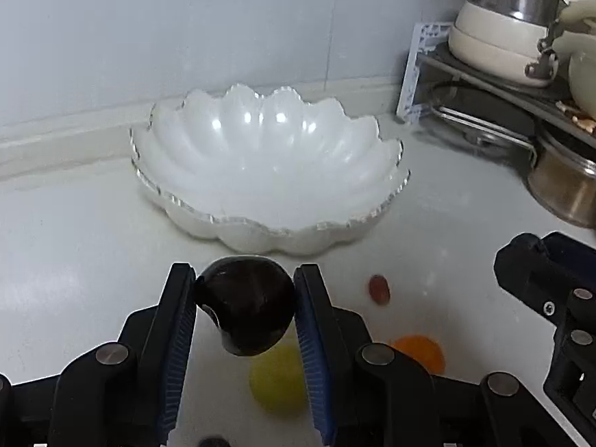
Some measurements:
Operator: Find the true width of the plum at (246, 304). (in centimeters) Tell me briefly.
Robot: The real-world width of the plum at (246, 304) is close to 2.5 centimeters.
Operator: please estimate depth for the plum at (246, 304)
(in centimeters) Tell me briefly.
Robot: The camera is separated from the plum at (246, 304) by 10.8 centimeters.
